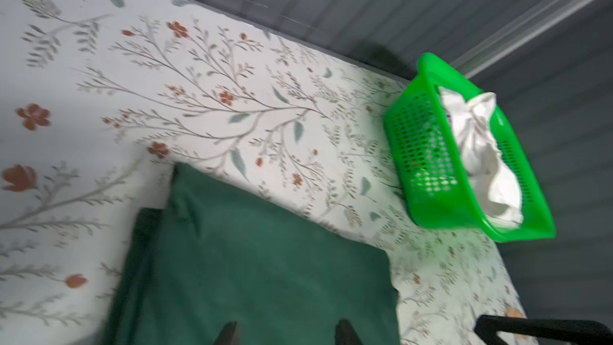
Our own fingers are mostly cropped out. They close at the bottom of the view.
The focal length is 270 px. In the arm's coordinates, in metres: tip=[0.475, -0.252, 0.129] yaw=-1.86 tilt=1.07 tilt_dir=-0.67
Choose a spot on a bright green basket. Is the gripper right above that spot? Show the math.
Bright green basket: pixel (441, 200)
Where the gripper would land: (191, 337)
Gap right in the picture ≈ 0.290 m
Gap up in the picture ≈ 0.141 m
Picture right, in the arm's axes = (cos(yaw), sin(yaw)) = (cos(-1.86), sin(-1.86)) = (-0.285, -0.958)
Picture up, in the arm's axes = (-sin(yaw), cos(yaw)) = (0.958, -0.285)
Move = gap right × picture right + gap up × picture up = 0.290 × (-0.285, -0.958) + 0.141 × (0.958, -0.285) = (0.052, -0.318) m
Goal = tip + move = (0.475, -0.252) + (0.052, -0.318) = (0.527, -0.570) m
Distance to move = √(0.052² + (-0.318)²) = 0.322 m
Lined up (within 0.02 m)? 0.322 ≥ 0.02, so no
